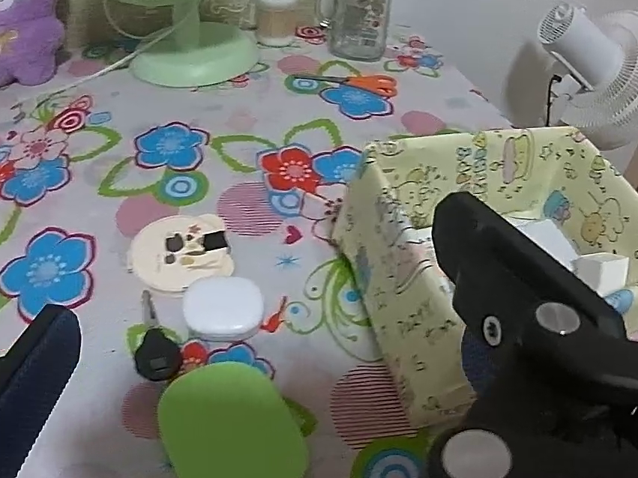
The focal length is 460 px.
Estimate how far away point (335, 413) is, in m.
0.246
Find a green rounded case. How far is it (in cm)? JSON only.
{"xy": [234, 434], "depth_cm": 22.9}
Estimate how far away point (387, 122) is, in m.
0.485
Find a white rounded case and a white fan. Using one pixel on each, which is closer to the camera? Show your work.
White rounded case: at (224, 308), depth ≈ 28.6 cm
White fan: at (609, 74), depth ≈ 64.3 cm
Depths: 28.6 < 64.3
Answer: white rounded case
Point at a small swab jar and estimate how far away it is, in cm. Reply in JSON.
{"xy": [277, 18], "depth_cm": 61.6}
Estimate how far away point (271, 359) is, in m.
0.276
